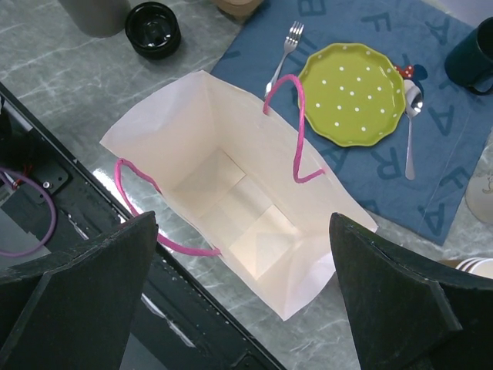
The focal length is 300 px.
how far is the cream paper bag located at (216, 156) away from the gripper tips 39.1 centimetres
